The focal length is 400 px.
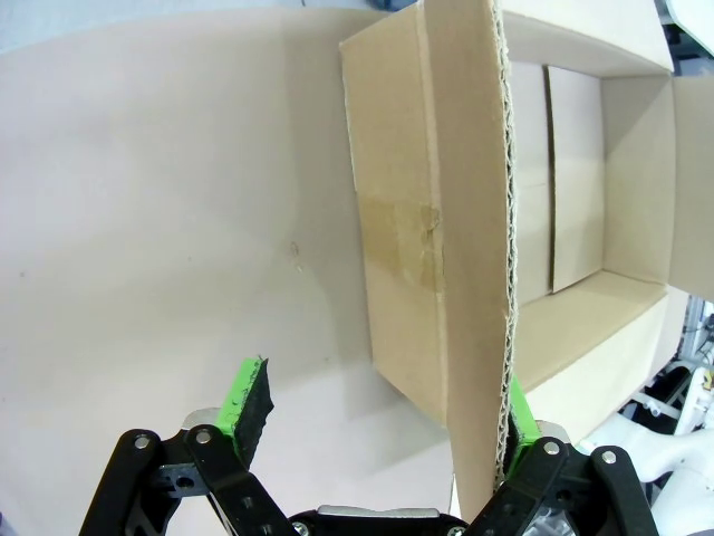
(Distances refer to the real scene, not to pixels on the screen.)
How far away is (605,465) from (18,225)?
0.314 m

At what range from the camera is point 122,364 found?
236mm

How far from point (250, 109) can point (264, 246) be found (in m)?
0.097

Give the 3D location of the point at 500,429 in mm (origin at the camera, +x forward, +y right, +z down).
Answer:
(111, 41, 42)

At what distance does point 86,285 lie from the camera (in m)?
0.217

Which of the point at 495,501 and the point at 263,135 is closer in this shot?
the point at 495,501

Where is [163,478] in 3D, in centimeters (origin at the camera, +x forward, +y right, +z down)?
(9.1, -5.5, 5.2)

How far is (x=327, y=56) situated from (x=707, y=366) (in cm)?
222.7

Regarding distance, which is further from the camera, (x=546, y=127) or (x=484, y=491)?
(x=546, y=127)

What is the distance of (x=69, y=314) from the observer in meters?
0.214

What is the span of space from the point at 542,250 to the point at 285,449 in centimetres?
30.2

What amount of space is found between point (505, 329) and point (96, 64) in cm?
28.0

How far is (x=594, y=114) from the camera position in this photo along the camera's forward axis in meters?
0.358

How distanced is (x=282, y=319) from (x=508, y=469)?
21.0 centimetres

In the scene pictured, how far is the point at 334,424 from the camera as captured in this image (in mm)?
329

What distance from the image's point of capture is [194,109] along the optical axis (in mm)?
233

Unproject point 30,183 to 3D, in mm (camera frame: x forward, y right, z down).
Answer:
(186, -212, -66)

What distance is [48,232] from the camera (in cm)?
19.8

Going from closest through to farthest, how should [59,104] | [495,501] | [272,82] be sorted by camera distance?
1. [495,501]
2. [59,104]
3. [272,82]

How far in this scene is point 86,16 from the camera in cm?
17.7

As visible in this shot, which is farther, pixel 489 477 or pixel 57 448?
pixel 57 448

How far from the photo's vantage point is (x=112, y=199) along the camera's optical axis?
0.217 metres

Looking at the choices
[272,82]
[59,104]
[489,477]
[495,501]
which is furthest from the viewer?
[272,82]
